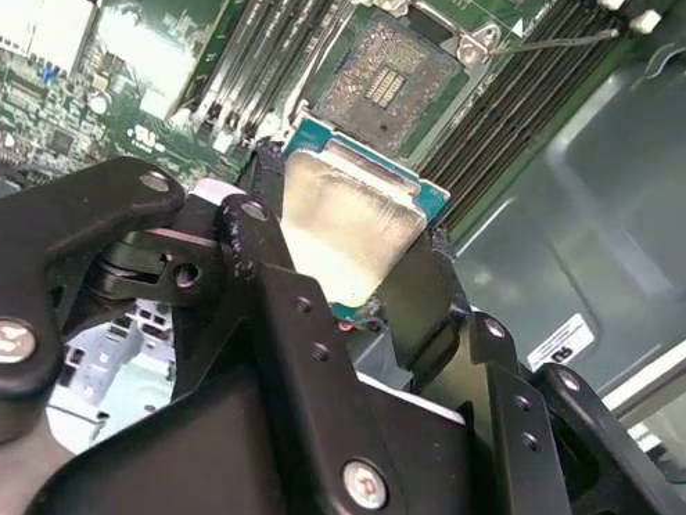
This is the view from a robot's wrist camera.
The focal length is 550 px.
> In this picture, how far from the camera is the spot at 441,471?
3.2 in
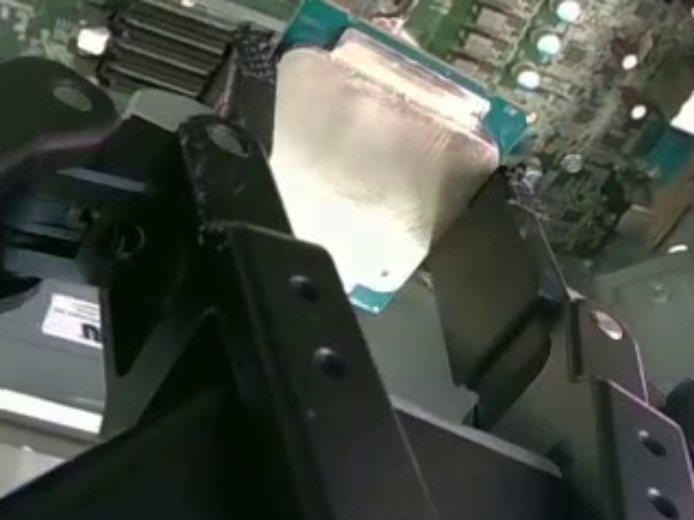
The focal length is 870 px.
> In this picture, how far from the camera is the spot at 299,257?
3.6 in
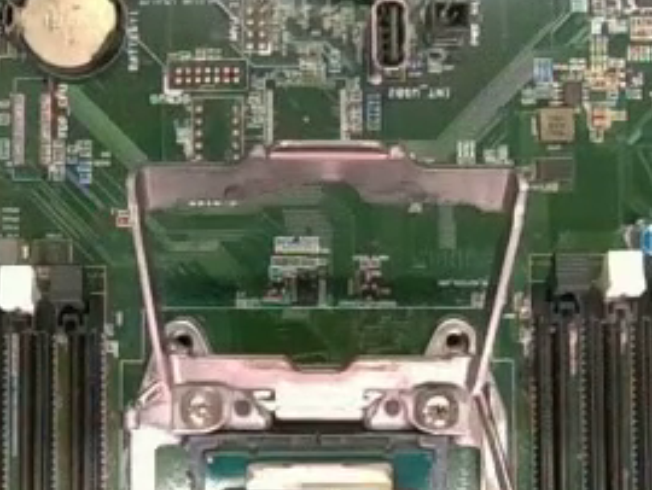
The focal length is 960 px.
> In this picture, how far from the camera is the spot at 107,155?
7.7 in
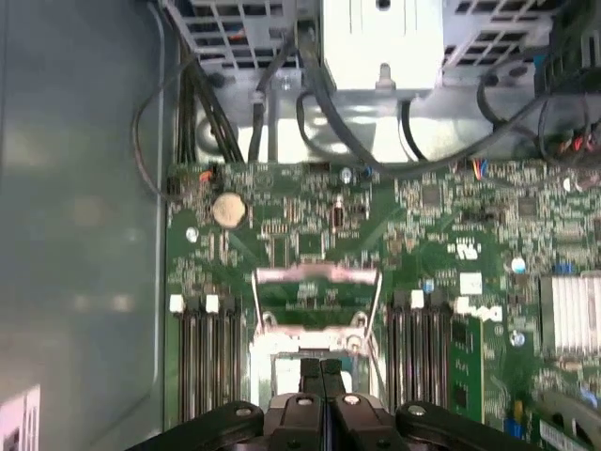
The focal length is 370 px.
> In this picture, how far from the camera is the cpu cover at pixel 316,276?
8.8 in
